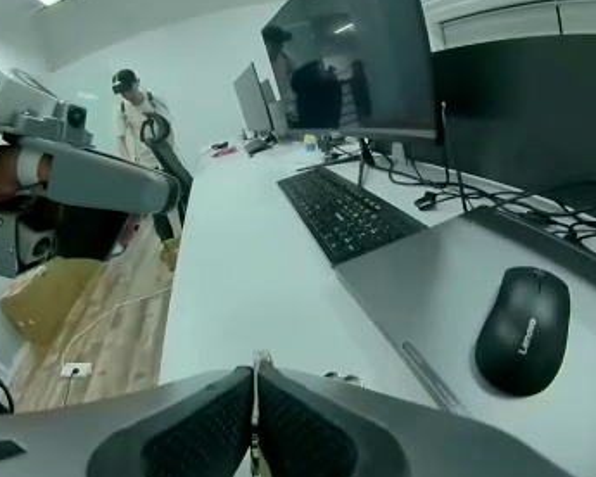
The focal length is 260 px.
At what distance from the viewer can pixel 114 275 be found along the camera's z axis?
204.6cm

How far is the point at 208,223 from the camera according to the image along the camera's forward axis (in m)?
0.574

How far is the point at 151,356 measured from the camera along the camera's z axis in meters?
1.175

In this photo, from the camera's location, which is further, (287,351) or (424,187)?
(424,187)

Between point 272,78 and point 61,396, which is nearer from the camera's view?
point 61,396

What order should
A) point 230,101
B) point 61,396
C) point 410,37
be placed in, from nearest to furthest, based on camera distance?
1. point 410,37
2. point 61,396
3. point 230,101

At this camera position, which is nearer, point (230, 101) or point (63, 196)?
point (63, 196)

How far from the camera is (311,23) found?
500 millimetres

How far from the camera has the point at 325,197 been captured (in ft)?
1.666

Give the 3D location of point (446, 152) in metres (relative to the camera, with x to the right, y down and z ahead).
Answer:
(0.311, -0.175, 0.506)

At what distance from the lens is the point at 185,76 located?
2917 mm

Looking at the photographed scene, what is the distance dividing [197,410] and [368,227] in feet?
1.107

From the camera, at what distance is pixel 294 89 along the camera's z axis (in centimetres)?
72.7

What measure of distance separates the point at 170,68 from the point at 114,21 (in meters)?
1.075

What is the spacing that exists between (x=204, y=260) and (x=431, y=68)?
0.468 metres

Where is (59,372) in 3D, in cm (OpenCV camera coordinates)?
(-139.6, 82.3, 107.0)

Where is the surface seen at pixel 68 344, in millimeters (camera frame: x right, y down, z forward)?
(-1528, 737, 1284)

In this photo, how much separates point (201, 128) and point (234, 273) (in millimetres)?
3429

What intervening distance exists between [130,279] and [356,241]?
2.211 m

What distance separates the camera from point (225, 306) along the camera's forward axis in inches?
12.08

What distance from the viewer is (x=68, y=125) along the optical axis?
0.152 meters

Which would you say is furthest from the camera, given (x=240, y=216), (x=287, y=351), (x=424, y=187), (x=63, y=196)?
(x=240, y=216)

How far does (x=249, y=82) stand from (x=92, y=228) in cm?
144.2
